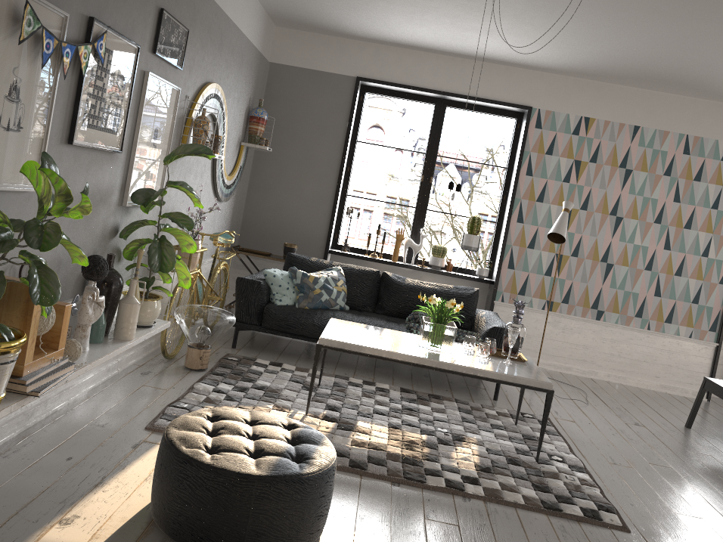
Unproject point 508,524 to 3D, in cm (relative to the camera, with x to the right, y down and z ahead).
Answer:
(69, 119, 327)

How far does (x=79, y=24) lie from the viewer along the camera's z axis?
118 inches

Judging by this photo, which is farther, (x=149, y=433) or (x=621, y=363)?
(x=621, y=363)

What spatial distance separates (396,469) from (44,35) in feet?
8.74

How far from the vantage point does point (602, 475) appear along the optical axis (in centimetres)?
419

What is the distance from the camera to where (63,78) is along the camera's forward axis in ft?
9.70

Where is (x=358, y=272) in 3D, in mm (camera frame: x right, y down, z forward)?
(-24, 11, 5965)

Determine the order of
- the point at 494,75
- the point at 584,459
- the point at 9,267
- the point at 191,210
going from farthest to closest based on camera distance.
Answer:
the point at 494,75 > the point at 191,210 > the point at 584,459 > the point at 9,267

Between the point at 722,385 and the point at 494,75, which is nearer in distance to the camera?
the point at 722,385

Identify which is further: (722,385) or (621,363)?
(621,363)

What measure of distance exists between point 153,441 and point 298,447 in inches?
39.9

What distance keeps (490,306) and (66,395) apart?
14.5ft

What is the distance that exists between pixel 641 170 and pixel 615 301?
1.37m

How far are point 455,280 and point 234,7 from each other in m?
3.64

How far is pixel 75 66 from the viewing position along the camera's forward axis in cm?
303

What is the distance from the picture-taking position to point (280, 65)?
6874 millimetres

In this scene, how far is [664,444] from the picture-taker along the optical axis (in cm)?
513

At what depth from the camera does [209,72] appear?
5.00 m

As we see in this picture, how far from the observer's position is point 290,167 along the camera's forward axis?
22.9 feet

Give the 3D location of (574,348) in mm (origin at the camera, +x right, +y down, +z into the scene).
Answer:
(2194, 797, 7009)

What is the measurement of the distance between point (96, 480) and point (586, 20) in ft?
14.4

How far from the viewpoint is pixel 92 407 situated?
3.70m

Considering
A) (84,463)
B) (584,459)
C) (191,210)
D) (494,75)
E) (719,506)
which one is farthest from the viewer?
(494,75)
